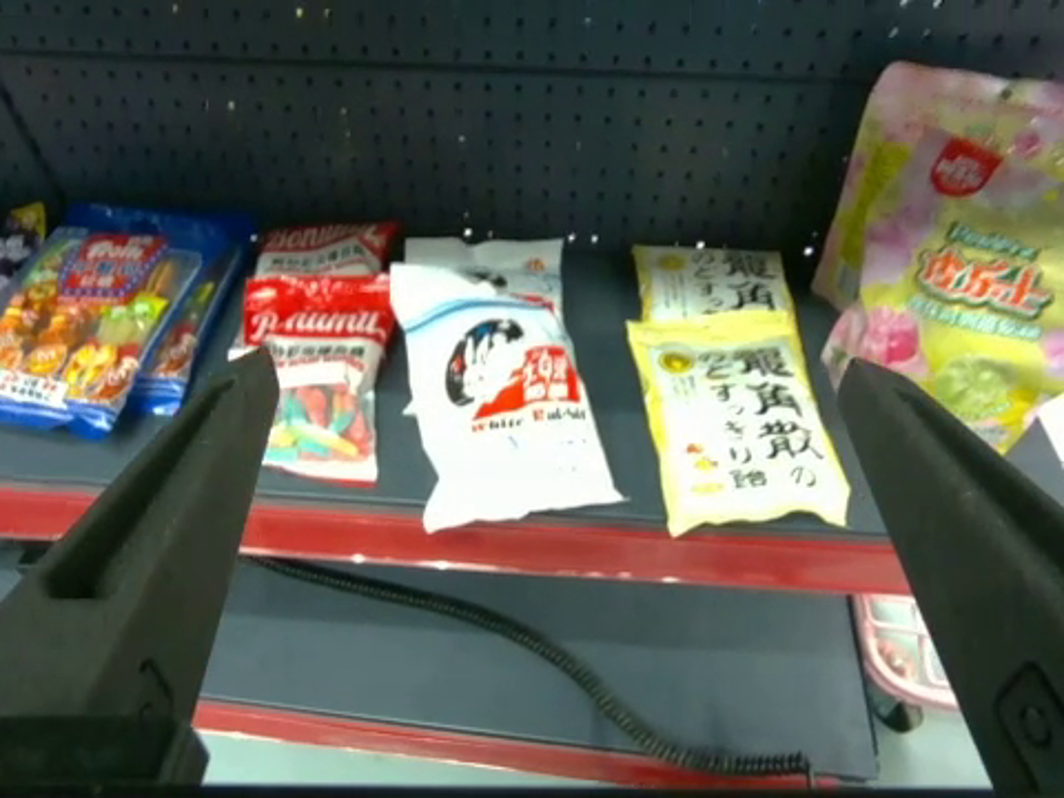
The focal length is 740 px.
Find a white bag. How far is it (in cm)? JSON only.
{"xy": [499, 389], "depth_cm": 51.7}
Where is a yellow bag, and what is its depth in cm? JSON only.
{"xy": [732, 411], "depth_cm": 53.1}
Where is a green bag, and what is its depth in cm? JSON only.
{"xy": [998, 244], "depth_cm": 45.3}
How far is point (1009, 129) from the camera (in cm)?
51.0
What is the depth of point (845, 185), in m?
0.561
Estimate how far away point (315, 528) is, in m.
0.511
